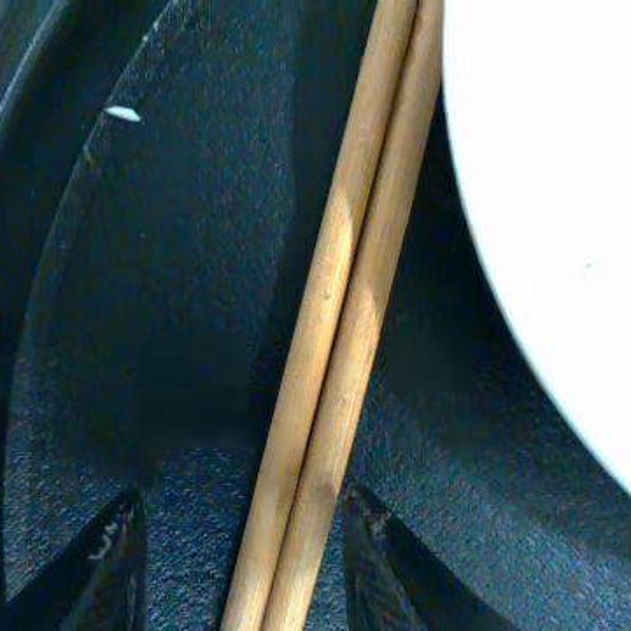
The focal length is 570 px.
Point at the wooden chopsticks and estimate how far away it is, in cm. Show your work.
Position in the image: (344, 333)
Edges: (300, 307), (380, 327)
Size in pixels = √((380 − 300)² + (327 − 307)²) = 82 px
True size ≈ 1.5 cm
Depth = focal length × true size / size in pixels = 570 × 1.5 / 82 = 10.4 cm
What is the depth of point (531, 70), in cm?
9.7
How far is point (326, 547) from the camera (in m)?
0.104
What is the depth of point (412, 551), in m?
0.070
